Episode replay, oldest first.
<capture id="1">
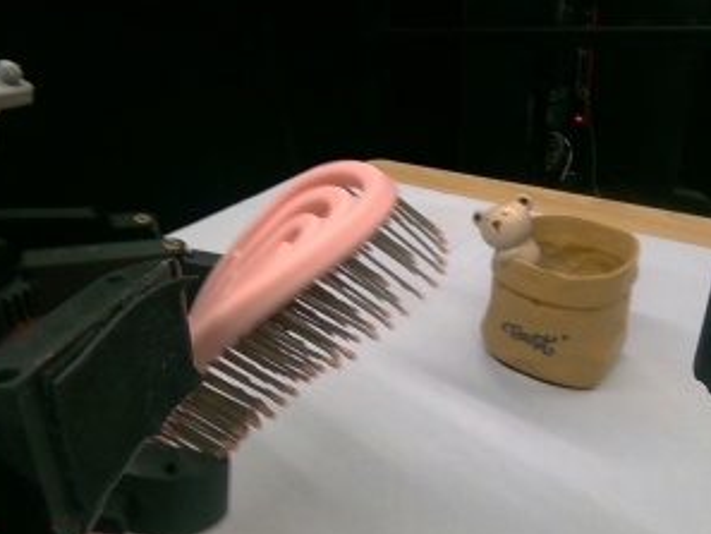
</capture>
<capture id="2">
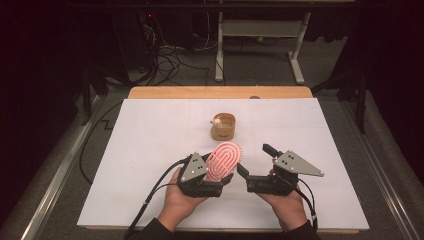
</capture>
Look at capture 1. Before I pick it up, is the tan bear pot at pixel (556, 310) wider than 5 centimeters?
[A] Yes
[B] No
[A] Yes
